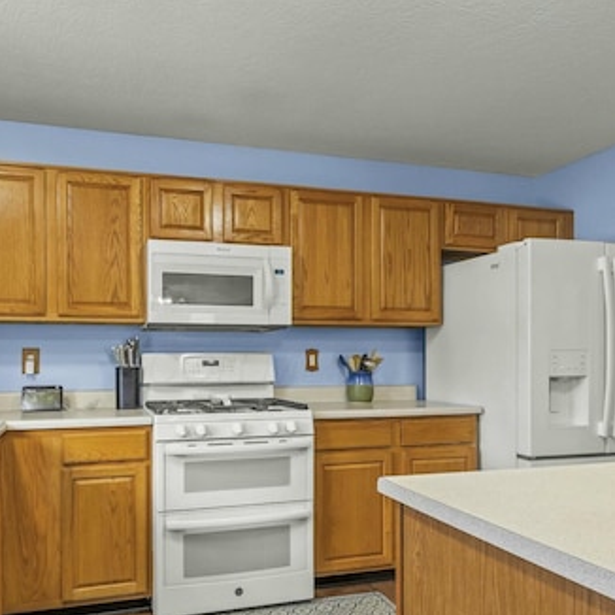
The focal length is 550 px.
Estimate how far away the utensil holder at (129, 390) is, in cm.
291.4
